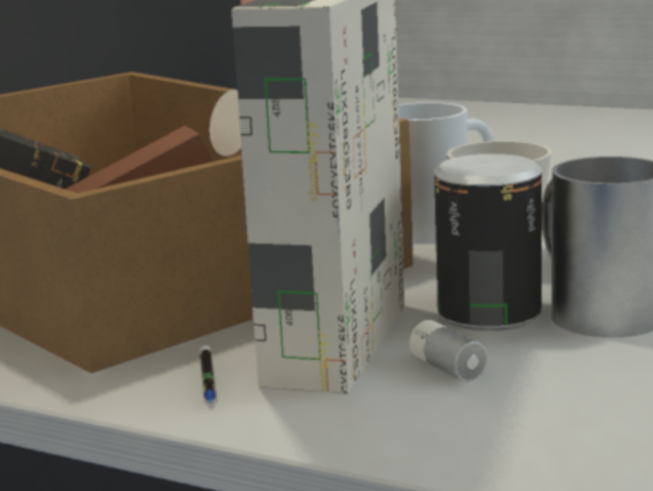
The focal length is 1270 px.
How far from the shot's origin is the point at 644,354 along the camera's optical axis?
832mm

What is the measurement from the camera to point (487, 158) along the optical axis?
0.902 meters

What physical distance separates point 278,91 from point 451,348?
0.639 ft

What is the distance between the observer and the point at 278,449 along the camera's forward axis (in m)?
0.724

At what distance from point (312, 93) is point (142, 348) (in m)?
0.236

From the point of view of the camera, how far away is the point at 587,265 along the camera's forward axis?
852mm

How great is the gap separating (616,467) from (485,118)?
92.4cm

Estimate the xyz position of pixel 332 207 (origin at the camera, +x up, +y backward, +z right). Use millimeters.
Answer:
(23, -758, 4)

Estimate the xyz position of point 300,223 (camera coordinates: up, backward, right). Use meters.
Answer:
(0.014, -0.767, -0.016)

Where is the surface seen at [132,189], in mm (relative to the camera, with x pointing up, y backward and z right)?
(37, -839, -128)

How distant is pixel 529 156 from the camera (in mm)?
1022

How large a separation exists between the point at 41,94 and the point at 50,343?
15.85 inches

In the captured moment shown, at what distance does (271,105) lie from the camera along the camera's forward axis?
0.749 m

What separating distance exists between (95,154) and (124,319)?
44.5cm

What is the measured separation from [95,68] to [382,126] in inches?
30.40

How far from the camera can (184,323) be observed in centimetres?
88.8

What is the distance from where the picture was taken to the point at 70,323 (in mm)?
851

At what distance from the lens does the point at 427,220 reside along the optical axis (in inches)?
42.43
